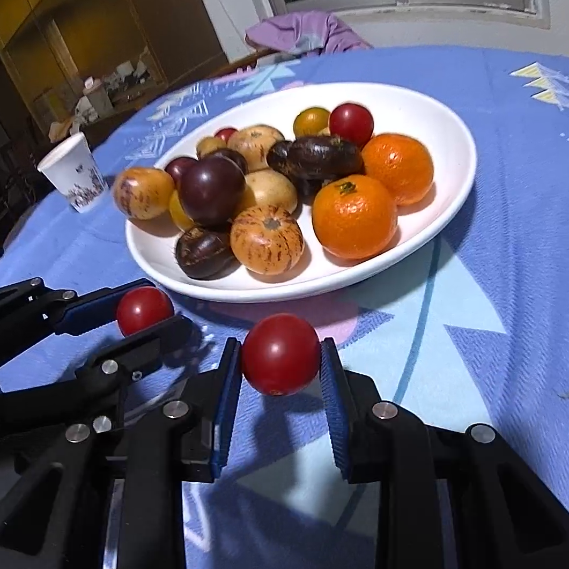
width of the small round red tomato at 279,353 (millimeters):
28
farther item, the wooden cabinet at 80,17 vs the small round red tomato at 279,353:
wooden cabinet
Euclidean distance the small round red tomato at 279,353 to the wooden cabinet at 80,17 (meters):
1.997
